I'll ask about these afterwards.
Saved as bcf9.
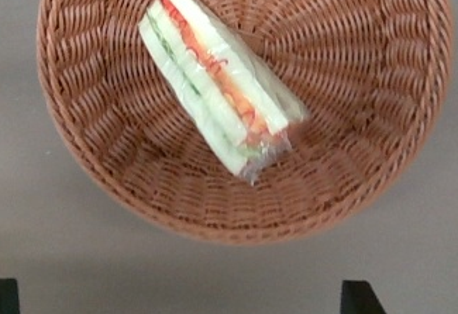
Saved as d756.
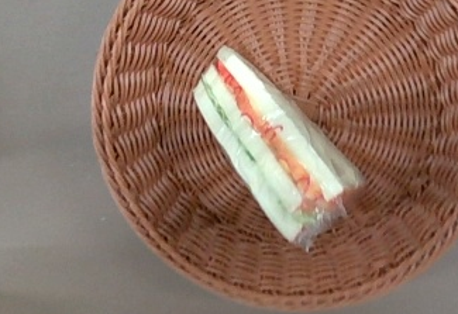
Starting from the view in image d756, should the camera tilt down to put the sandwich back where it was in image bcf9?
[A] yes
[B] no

A

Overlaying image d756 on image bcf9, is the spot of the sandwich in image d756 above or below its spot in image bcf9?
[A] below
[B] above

A

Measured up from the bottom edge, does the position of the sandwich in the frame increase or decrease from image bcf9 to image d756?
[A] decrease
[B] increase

A

